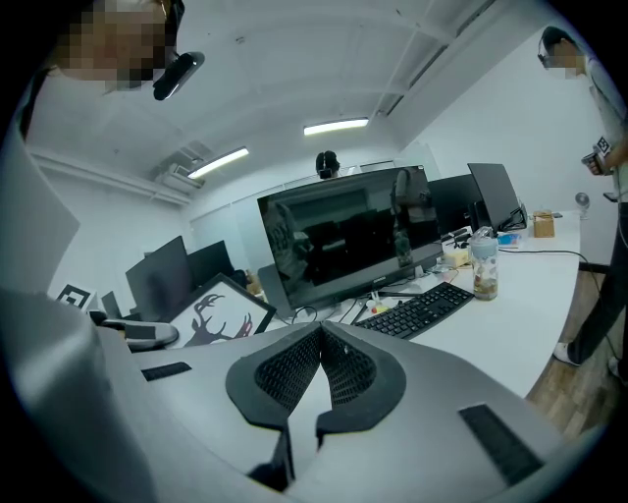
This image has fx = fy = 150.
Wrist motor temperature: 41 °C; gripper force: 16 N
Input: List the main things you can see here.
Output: There are several monitors, a black keyboard, a clear bottle, a picture of a deer's head with antlers, white desks, ceiling lights, people and a gripper.
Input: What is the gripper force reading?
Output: 16 N
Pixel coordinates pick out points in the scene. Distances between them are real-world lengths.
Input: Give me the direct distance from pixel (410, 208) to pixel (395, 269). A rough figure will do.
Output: Measured in 3D, the distance from pixel (410, 208) to pixel (395, 269) is 0.2m.
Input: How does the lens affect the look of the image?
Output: The view is strongly curved like a fisheye shot, with dark rounded corners.
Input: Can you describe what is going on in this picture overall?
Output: This is a wide, fisheye-style view of a bright office with white walls and white desks, seen from just behind a gripper with dark, textured fingers. Computer screens and various small items sit on the desks. A person stands on the right holding a device, and part of another person shows at the upper left.
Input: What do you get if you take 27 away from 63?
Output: Taking 27 away from 63 leaves 36.
